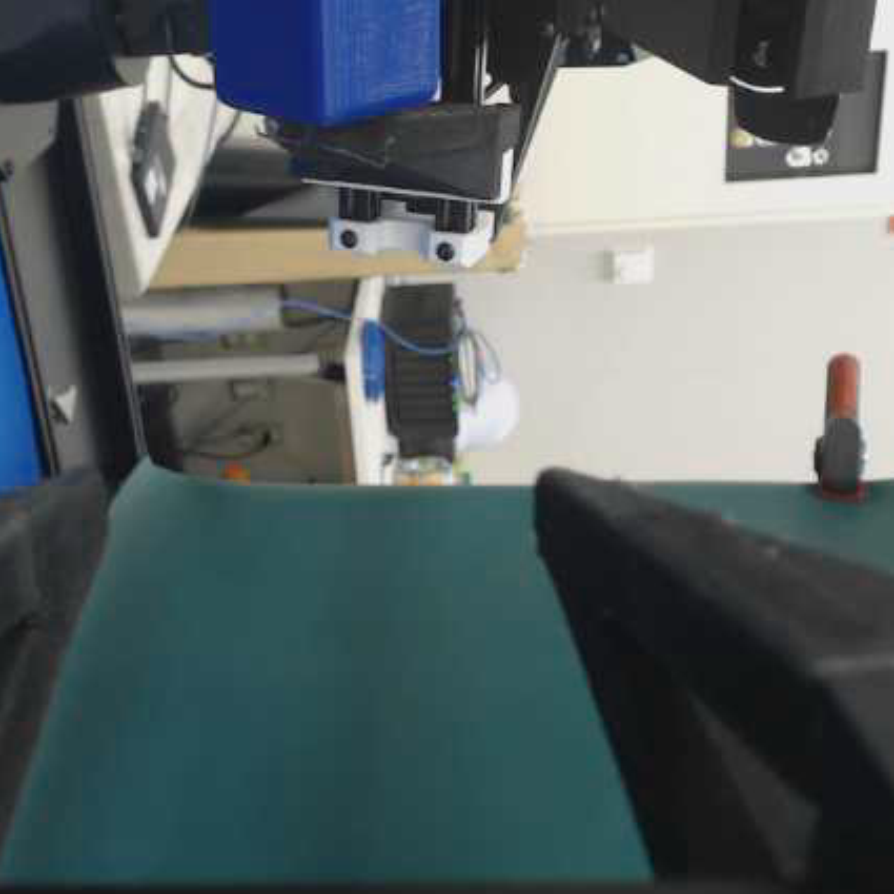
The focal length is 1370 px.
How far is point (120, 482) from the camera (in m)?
1.022
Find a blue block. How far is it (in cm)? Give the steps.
Position in the image: (324, 13)
Opposite edges: (210, 27), (441, 20)
Span in the image = √((441 - 210)² + (27 - 20)²) = 231 px
True span ≈ 5.1 cm
Distance from the camera = focal length · true span / span in the image = 1370 · 5.1 / 231 = 30.2 cm
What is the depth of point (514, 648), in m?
0.808
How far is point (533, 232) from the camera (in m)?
3.255
